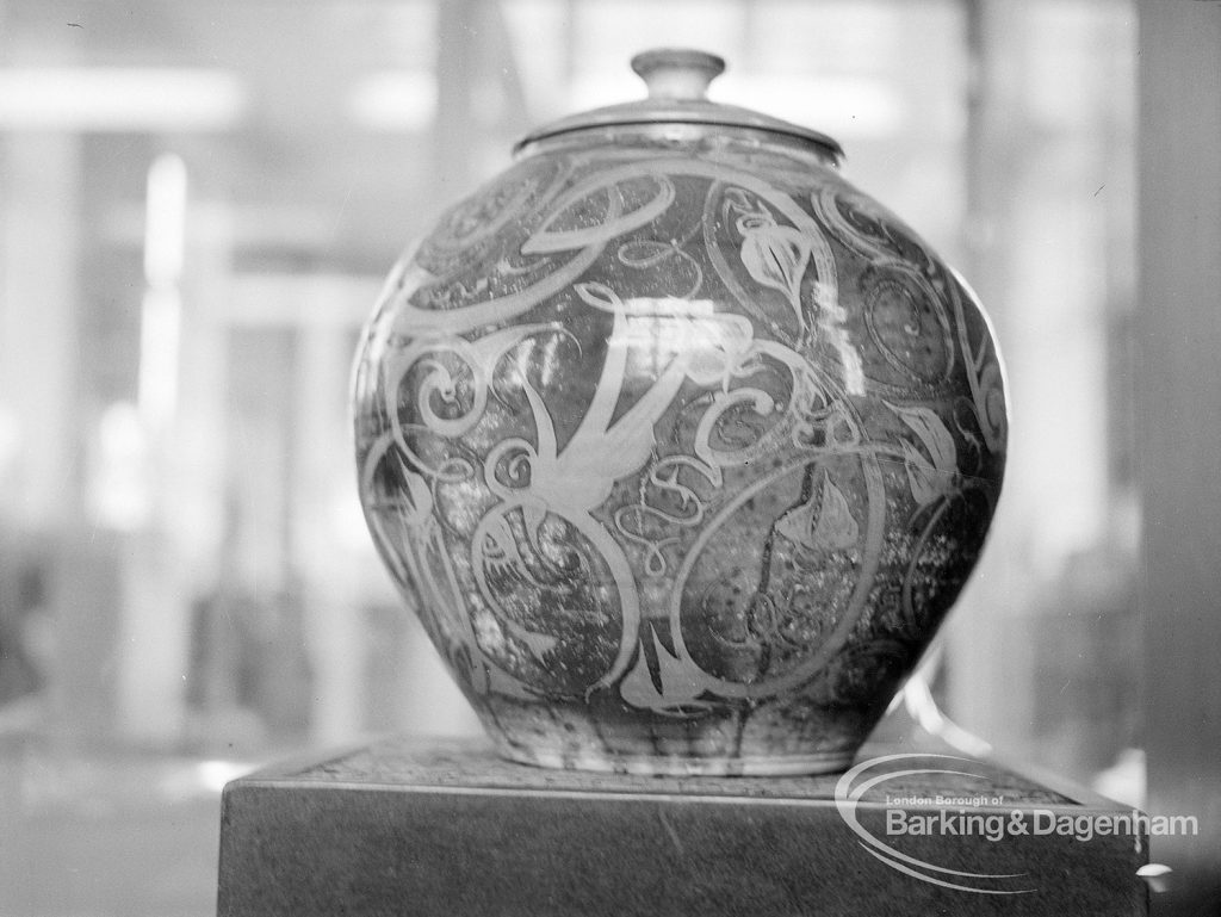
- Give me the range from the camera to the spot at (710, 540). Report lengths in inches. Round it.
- Approximately 38 inches.
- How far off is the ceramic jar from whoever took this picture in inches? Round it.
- Approximately 38 inches.
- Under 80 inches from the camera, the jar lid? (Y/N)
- Y.
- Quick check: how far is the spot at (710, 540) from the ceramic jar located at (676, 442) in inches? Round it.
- Approximately 2 inches.
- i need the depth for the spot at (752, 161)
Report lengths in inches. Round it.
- Approximately 41 inches.
